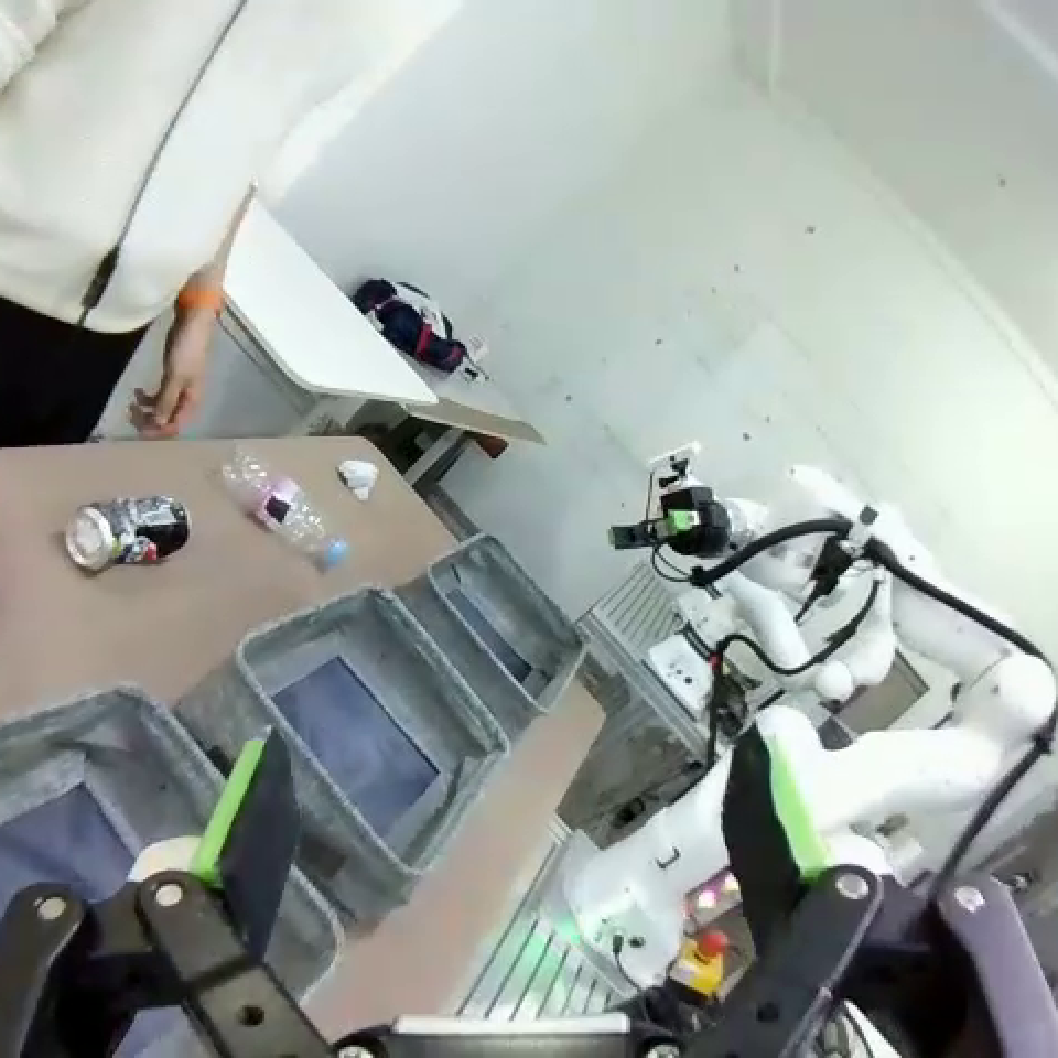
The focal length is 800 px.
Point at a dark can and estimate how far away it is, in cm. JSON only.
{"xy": [144, 530], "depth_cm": 65.4}
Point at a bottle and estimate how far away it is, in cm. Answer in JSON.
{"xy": [267, 497], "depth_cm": 85.9}
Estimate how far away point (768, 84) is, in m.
3.255
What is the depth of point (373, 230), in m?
2.677
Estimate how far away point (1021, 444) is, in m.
3.067
